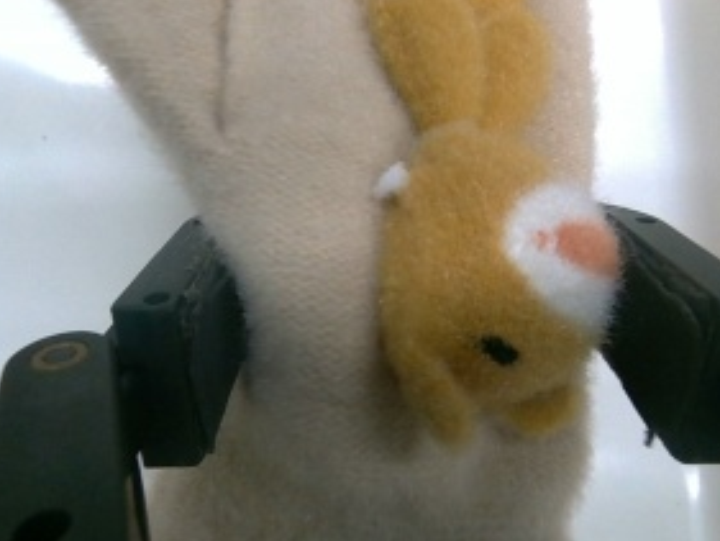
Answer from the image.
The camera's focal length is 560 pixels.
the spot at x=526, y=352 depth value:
80 millimetres.
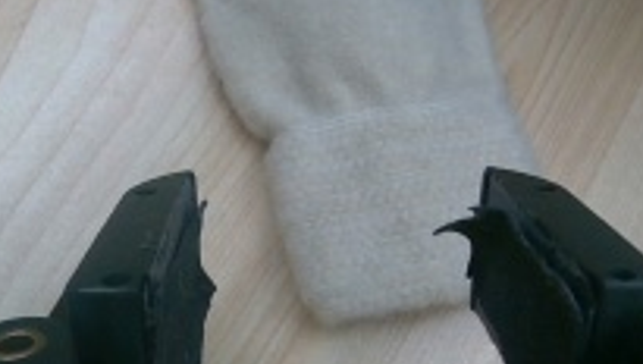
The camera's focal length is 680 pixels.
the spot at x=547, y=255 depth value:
89 millimetres.
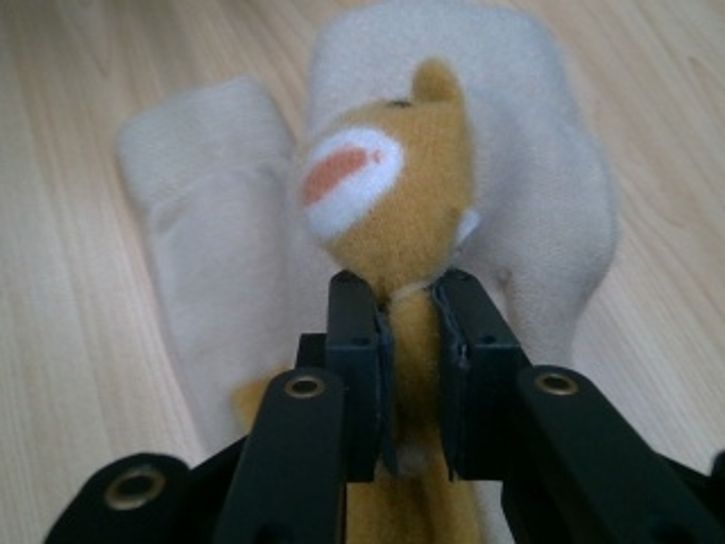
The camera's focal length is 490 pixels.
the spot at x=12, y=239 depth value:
221 millimetres.
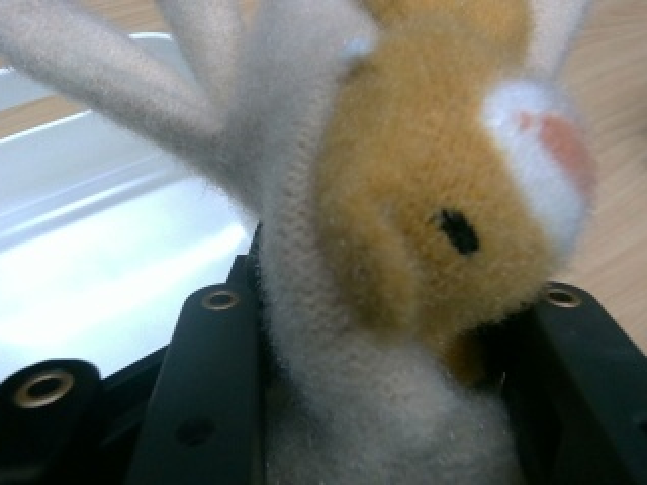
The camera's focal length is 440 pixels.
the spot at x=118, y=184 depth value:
305 millimetres.
